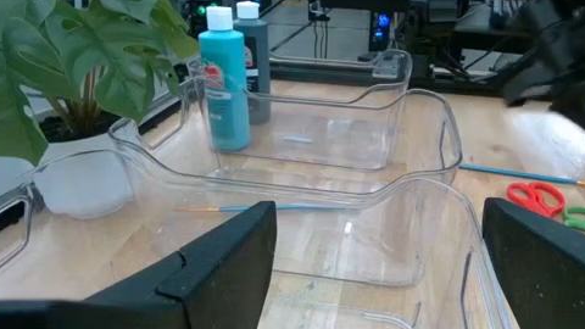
In terms of distance from the viewer, the light blue bottle at (222, 46) is, compared with the plant at (84, 53), farther.
Direction to move the gripper sideways, toward the light blue bottle at (222, 46): left.
The photo shows the plant at (84, 53), relative to the light blue bottle at (222, 46), on the left.
The vertical direction in the image that takes the gripper away from the plant at (84, 53) is down.
